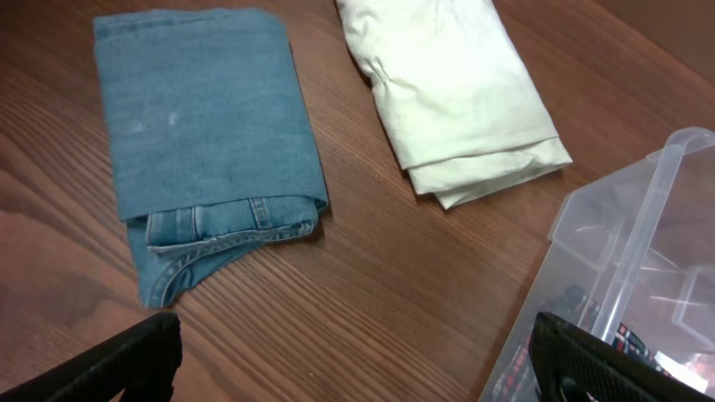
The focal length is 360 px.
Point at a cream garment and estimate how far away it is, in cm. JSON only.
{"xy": [465, 117], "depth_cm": 36.1}
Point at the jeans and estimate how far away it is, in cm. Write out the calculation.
Location: (219, 184)
Endpoints: (112, 166), (306, 117)
Size in pixels = √((306 - 112)² + (166 - 117)²) = 200 px
True size ≈ 17.3 cm
Depth = focal length · true size / size in pixels = 360 · 17.3 / 200 = 31.1 cm
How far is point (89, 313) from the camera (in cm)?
31.5
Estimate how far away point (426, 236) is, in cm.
37.6
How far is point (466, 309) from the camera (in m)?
0.37
